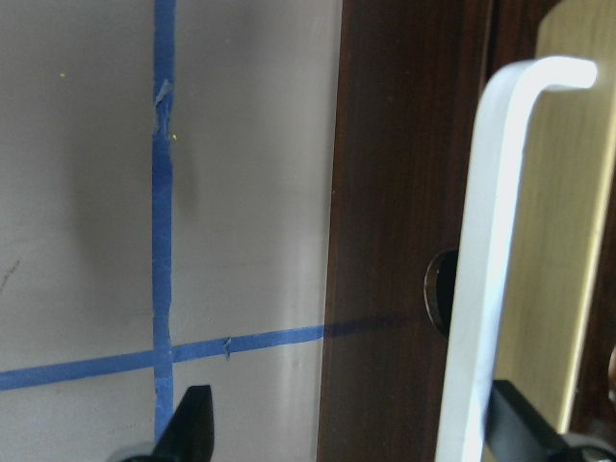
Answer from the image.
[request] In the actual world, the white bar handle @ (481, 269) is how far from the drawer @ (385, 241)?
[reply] 0.103 metres.
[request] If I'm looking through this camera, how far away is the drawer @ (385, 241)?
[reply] 0.236 metres.
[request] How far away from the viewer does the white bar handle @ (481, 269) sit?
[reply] 0.135 metres.
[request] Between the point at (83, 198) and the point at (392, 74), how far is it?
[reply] 0.166 metres.
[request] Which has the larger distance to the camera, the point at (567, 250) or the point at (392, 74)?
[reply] The point at (392, 74).
